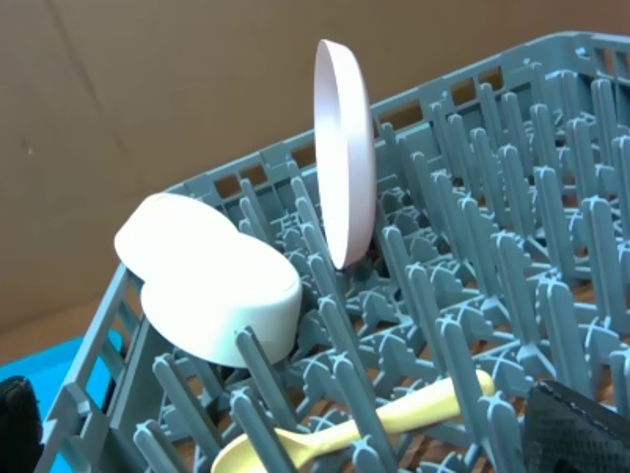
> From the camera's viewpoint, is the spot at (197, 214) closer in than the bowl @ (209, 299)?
No
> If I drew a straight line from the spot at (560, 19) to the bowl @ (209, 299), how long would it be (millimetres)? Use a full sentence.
Going straight from the spot at (560, 19) to the bowl @ (209, 299) covers 511 mm.
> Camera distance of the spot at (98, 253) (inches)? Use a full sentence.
The spot at (98, 253) lies at roughly 25 in from the camera.
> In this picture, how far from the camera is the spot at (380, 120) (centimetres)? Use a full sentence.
The spot at (380, 120) is at a depth of 57 cm.
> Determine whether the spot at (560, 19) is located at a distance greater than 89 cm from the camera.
No
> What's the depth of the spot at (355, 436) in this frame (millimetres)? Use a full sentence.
From where the picture was taken, the spot at (355, 436) is about 279 mm away.
